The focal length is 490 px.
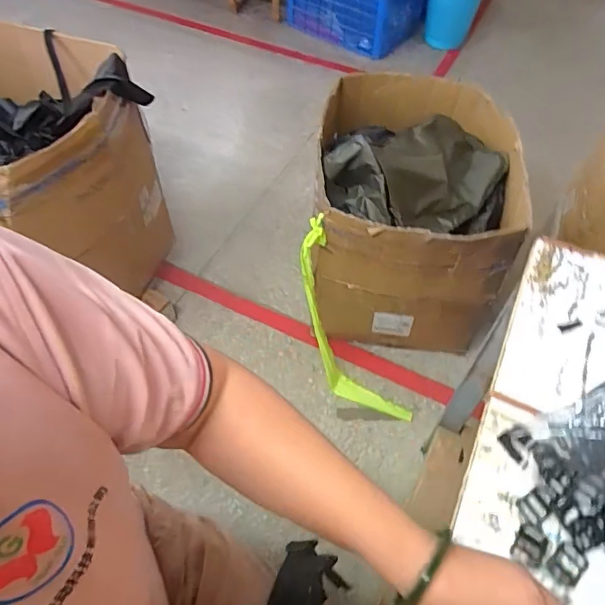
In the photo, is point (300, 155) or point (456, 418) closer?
point (456, 418)

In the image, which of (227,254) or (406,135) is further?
(227,254)

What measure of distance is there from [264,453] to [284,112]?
1901mm

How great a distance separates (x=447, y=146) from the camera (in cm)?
122.2

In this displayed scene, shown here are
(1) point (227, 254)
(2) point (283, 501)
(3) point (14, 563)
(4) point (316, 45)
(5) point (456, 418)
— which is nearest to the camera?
(3) point (14, 563)

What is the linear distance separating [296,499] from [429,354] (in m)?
1.10

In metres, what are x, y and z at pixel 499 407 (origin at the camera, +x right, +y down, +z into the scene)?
(0.214, 0.113, 0.532)

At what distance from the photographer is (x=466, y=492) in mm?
484

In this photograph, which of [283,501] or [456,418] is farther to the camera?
[456,418]

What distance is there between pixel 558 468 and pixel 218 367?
357mm

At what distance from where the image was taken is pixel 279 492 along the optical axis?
0.38m

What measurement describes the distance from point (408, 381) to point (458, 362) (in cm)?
15.9

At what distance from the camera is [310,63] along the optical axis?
7.372 ft

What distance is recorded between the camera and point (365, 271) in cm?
112.4

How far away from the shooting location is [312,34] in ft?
7.63

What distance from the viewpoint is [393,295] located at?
1.17 meters

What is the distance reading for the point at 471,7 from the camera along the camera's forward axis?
2.15 metres

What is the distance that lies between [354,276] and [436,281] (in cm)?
18.8

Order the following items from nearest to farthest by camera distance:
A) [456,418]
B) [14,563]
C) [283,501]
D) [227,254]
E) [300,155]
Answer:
[14,563] → [283,501] → [456,418] → [227,254] → [300,155]

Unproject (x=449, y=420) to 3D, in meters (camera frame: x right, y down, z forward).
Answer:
(0.318, 0.254, 1.061)

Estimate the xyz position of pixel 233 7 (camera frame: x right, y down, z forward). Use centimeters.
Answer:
(-34.4, -147.2, 239.5)

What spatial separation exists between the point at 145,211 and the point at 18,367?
103.7 cm

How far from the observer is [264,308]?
1.47 meters
